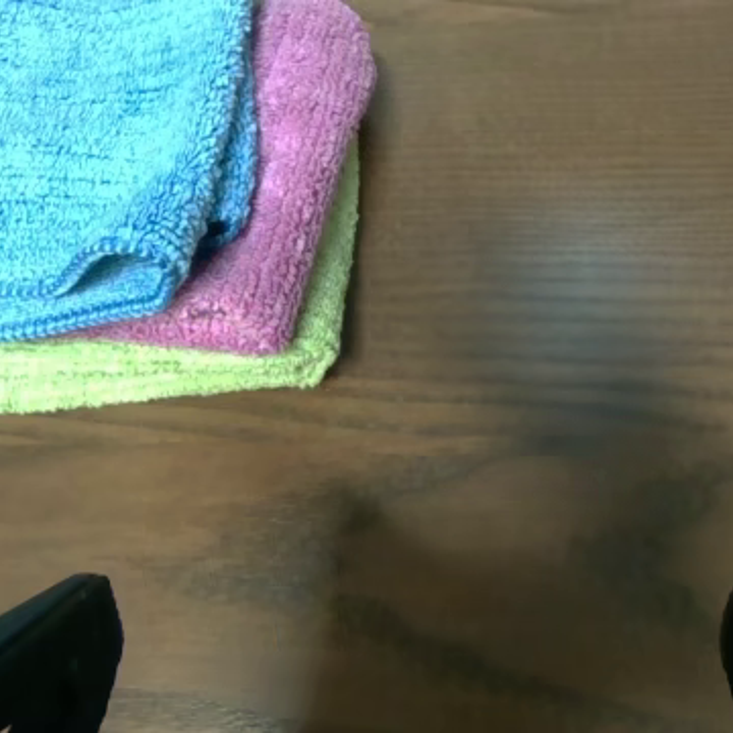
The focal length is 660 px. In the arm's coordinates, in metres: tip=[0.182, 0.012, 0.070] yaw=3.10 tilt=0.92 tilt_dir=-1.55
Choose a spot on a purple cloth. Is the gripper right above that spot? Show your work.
Purple cloth: at (233, 312)
Where the gripper would land: (429, 643)
Offset right in the image ≈ -0.048 m
Offset up in the image ≈ 0.075 m
Image right, in the arm's axes = (cos(yaw), sin(yaw)) = (cos(3.10), sin(3.10)) = (-0.999, 0.042)
Image up, in the arm's axes = (-sin(yaw), cos(yaw)) = (-0.042, -0.999)
Move = offset right × image right + offset up × image up = -0.048 × (-0.999, 0.042) + 0.075 × (-0.042, -0.999) = (0.045, -0.077) m
Goal = tip + move = (0.182, 0.012) + (0.045, -0.077) = (0.227, -0.065) m
Length of the move = √(0.045² + (-0.077)²) = 0.089 m
Lined up (within 0.02 m)? 0.089 ≥ 0.02, so no
